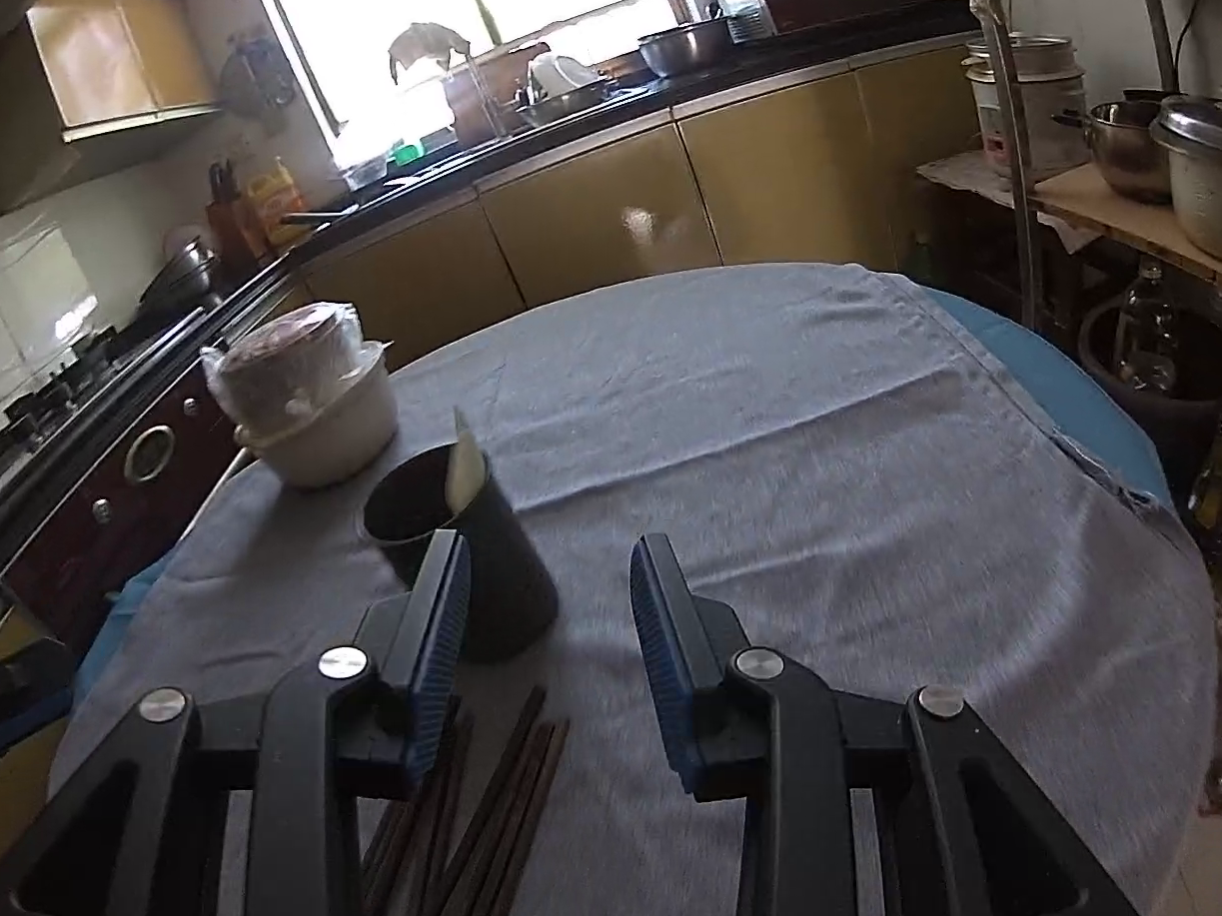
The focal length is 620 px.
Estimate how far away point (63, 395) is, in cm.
70.8
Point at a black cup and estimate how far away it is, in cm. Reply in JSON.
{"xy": [513, 607], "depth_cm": 31.4}
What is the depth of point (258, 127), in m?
1.612
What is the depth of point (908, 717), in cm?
6.3
